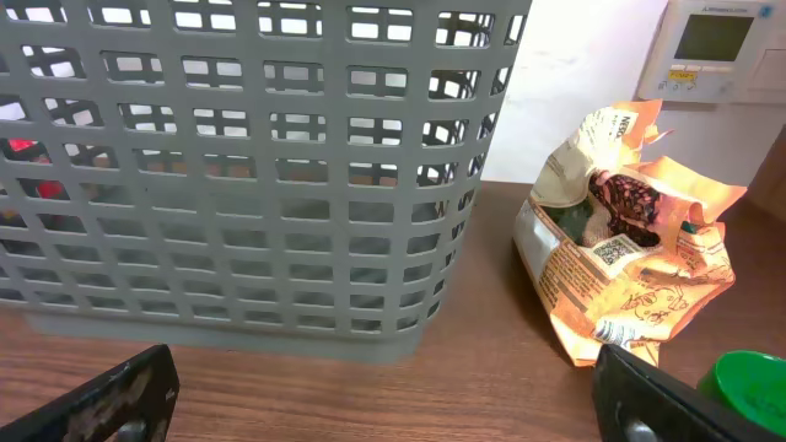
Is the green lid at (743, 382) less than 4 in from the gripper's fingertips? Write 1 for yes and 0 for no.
0
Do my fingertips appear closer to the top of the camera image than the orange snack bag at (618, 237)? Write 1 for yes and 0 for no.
0
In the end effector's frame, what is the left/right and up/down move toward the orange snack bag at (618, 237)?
right: 6.6 in and down: 2.5 in
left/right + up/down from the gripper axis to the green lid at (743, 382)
right: 7.3 in and down: 3.6 in
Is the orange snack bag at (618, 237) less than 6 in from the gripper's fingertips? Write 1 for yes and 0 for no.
0
